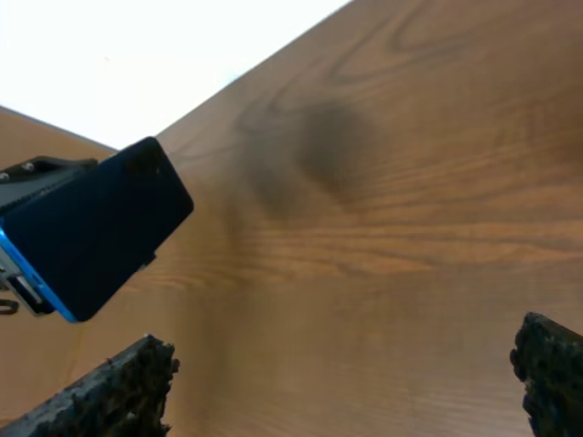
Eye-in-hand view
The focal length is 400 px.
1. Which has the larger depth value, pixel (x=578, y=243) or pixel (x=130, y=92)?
Pixel (x=130, y=92) is further away.
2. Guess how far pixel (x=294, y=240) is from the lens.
Looks like 17 in.
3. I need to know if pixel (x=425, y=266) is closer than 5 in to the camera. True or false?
false
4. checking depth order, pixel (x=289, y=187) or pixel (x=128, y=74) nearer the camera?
That would be pixel (x=289, y=187).
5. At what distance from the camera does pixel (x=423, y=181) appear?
Looks like 13 in.
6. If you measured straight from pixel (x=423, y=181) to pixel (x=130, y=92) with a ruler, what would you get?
I get 25 in.
